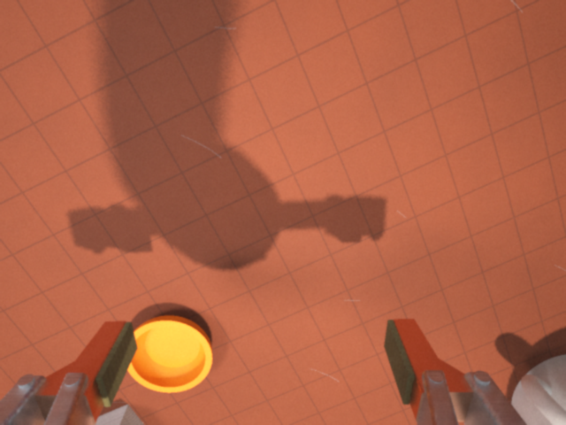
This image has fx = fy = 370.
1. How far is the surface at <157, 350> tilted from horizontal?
0°
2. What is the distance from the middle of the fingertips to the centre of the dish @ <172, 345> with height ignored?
7.5cm
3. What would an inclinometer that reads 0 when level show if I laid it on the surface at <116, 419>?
90°
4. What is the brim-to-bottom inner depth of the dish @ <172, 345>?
1.1cm
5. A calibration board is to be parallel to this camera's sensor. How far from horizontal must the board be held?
19°
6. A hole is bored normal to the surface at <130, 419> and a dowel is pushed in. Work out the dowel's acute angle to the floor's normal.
90°
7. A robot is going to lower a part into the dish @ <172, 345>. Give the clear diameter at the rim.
4.3cm
